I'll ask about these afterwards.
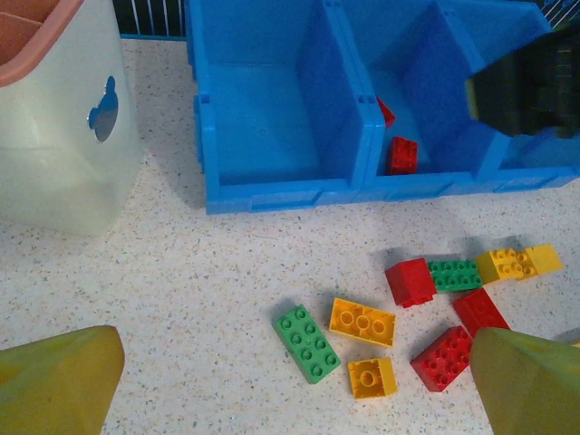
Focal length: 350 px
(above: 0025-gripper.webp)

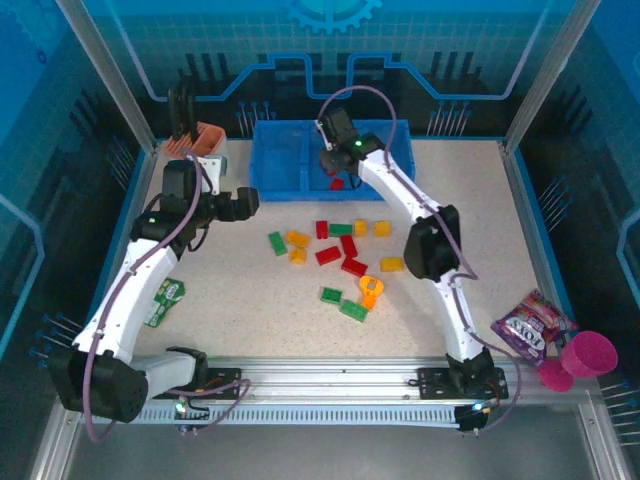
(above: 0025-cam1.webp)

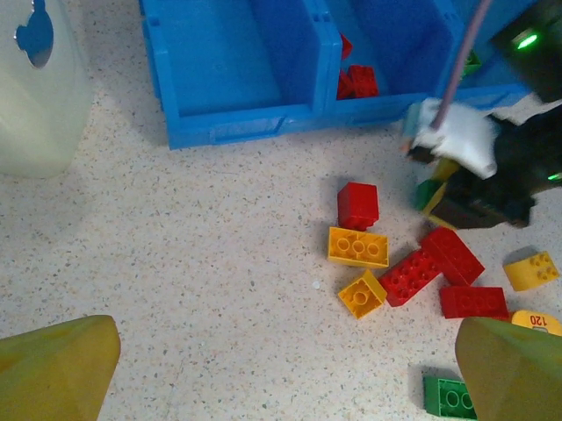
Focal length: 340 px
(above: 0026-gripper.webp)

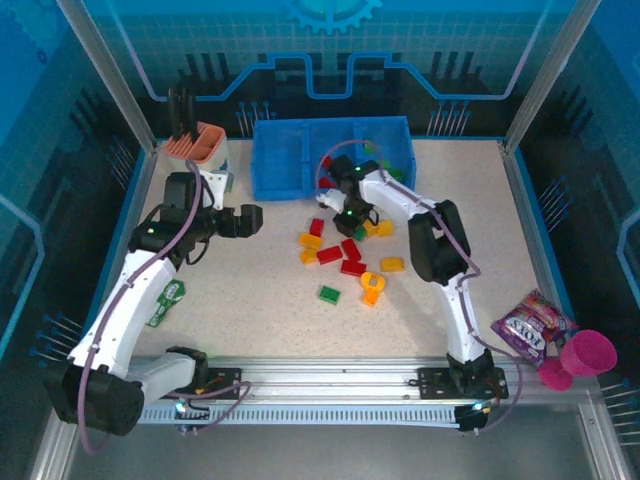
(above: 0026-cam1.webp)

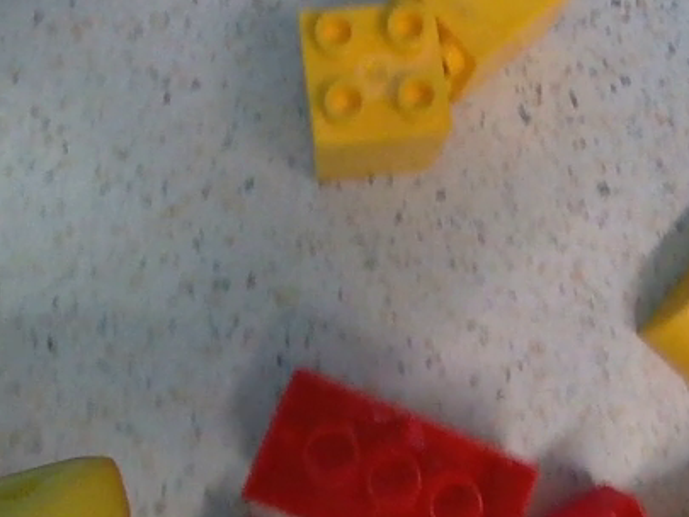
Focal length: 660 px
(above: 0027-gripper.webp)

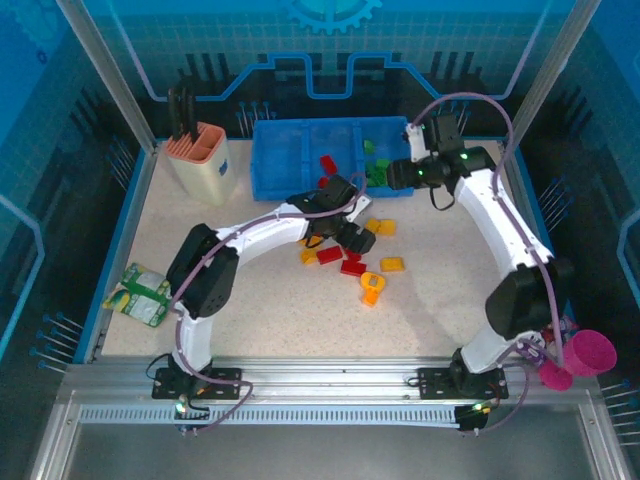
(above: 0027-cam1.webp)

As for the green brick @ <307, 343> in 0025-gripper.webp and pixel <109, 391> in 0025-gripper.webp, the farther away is the green brick @ <307, 343> in 0025-gripper.webp.
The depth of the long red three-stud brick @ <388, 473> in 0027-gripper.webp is 15.5 centimeters.
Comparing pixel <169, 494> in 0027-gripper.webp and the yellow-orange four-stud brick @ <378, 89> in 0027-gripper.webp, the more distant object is pixel <169, 494> in 0027-gripper.webp.
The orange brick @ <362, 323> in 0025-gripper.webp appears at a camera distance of 33.9 centimeters.
